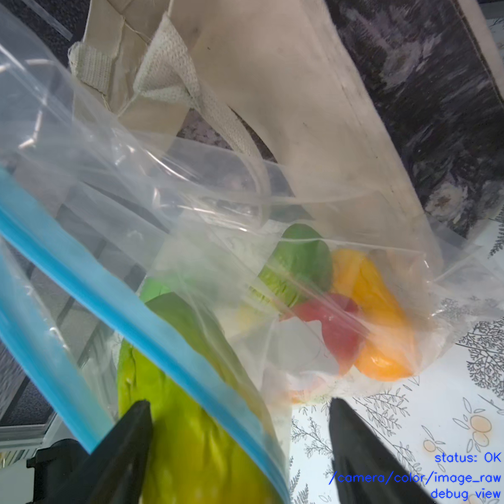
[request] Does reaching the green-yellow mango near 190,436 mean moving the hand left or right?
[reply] Left
